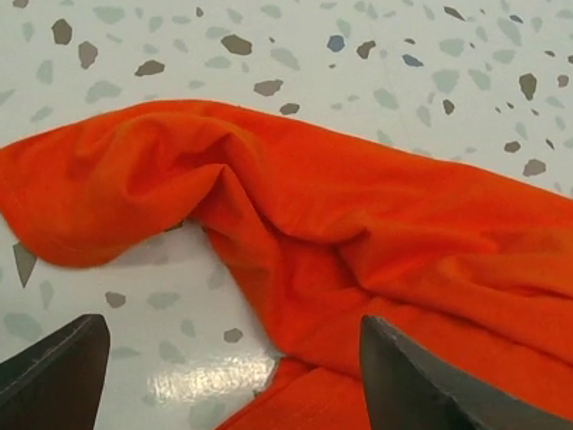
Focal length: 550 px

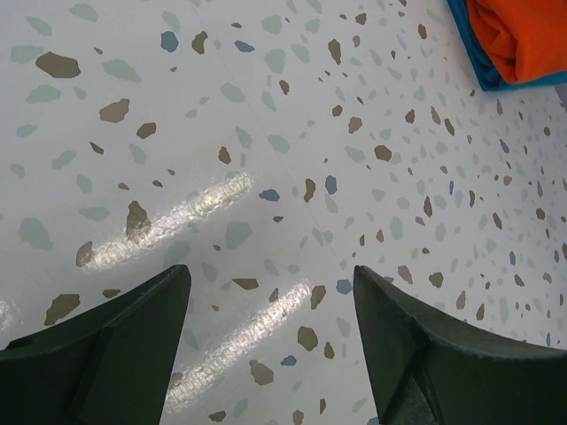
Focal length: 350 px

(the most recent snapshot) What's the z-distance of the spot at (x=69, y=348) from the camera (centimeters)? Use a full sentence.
The camera sees the spot at (x=69, y=348) at a depth of 6.6 cm.
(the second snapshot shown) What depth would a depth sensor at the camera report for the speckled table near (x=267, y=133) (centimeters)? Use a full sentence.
The camera sees the speckled table near (x=267, y=133) at a depth of 26.0 cm.
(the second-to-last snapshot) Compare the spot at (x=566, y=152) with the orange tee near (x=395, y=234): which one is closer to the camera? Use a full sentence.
Of the spot at (x=566, y=152) and the orange tee near (x=395, y=234), the one in front from the camera's view is the orange tee near (x=395, y=234).
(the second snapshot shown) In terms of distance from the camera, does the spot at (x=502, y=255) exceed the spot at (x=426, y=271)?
Yes
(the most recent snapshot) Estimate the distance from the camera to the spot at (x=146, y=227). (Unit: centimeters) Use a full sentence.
Measured from the camera, the spot at (x=146, y=227) is 20.7 cm away.
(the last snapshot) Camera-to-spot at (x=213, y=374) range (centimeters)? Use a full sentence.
Along the camera's viewing axis, the spot at (x=213, y=374) is 21.0 cm out.
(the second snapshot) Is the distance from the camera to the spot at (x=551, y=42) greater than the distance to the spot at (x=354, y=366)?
Yes
